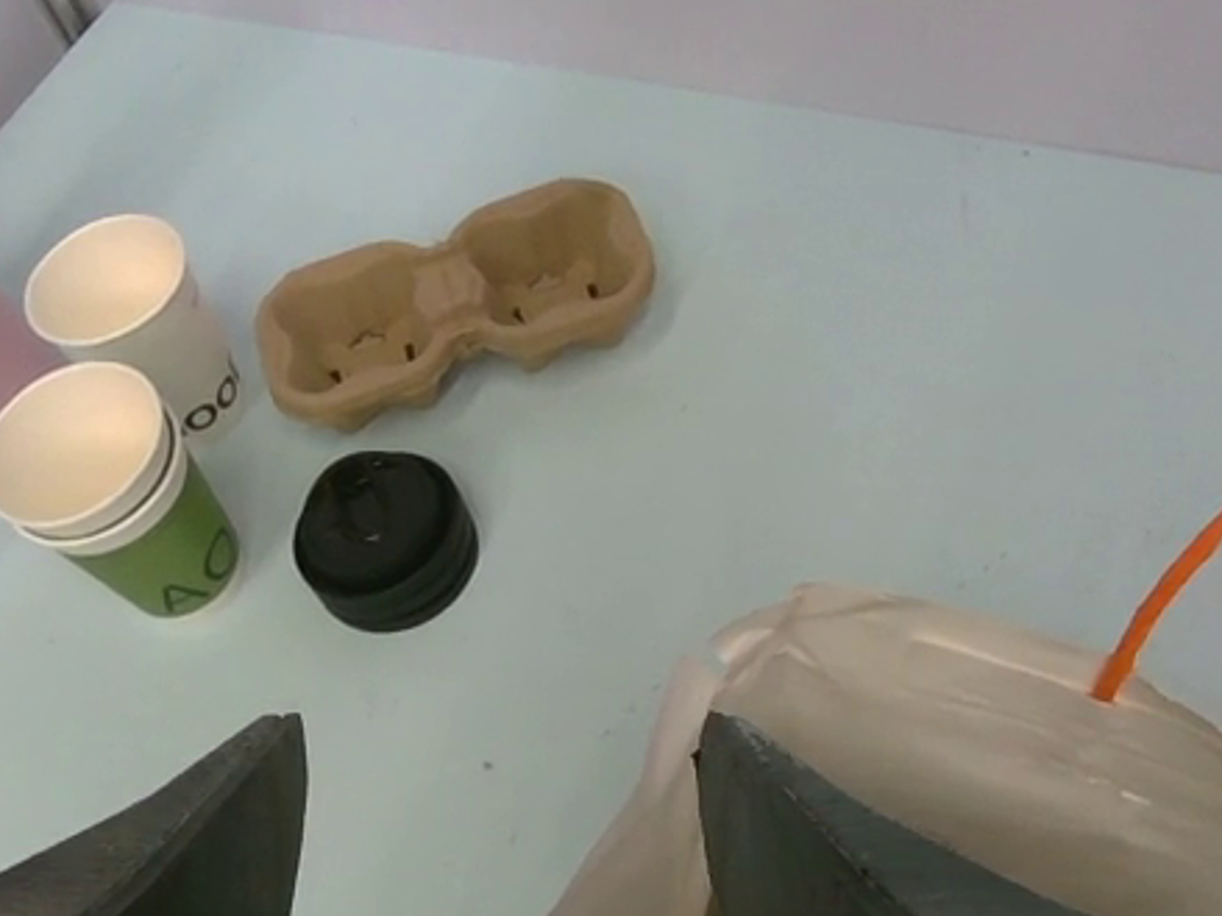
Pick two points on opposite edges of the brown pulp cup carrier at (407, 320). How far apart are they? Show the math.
True span: about 21.1 cm
Edges: (265, 368), (646, 241)
Apparent span = sqrt((646 - 265)^2 + (368 - 241)^2) = 402 px
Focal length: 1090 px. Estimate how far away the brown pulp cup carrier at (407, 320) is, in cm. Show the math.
Depth = focal length * true span / apparent span = 1090 * 21.1 / 402 = 57.2 cm
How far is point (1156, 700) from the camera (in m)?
0.209
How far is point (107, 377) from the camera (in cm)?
49.8
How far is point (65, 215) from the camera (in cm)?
75.1
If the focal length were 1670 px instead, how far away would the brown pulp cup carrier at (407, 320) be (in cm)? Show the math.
Depth = focal length * true span / apparent span = 1670 * 21.1 / 402 = 87.7 cm
